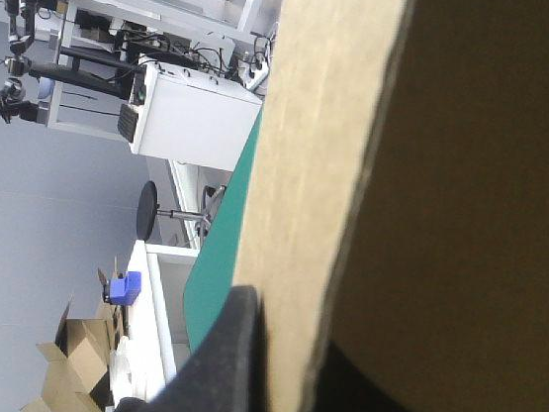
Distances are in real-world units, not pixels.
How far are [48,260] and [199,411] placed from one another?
3.290m

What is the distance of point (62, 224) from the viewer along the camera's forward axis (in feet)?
10.794

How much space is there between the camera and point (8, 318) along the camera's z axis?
8.718ft

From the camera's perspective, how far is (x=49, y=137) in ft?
12.672

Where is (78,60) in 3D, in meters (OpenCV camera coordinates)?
(-0.977, -0.725, 2.412)

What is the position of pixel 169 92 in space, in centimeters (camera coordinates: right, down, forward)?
(-50.5, -54.7, 233.2)

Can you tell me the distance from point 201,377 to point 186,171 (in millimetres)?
3707

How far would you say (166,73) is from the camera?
2.348 metres

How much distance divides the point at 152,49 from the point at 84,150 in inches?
59.09

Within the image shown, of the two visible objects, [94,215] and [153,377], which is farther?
[94,215]

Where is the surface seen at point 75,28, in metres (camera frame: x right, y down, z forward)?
(-1.127, -1.009, 2.738)

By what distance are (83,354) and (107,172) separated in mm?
2239

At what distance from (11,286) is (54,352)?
1080 millimetres

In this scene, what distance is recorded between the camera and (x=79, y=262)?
3128mm

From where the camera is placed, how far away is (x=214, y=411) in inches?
2.70

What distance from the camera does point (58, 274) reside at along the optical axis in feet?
9.831

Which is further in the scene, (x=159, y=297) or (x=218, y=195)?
(x=218, y=195)

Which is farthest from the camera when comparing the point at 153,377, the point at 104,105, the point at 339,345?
the point at 104,105

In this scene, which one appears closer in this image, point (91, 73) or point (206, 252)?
point (206, 252)

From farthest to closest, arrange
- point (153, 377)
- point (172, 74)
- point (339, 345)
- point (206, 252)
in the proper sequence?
point (172, 74)
point (153, 377)
point (206, 252)
point (339, 345)

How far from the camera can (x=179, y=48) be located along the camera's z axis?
9.694ft

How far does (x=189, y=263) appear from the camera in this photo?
2113 millimetres

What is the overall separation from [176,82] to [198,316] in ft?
6.093
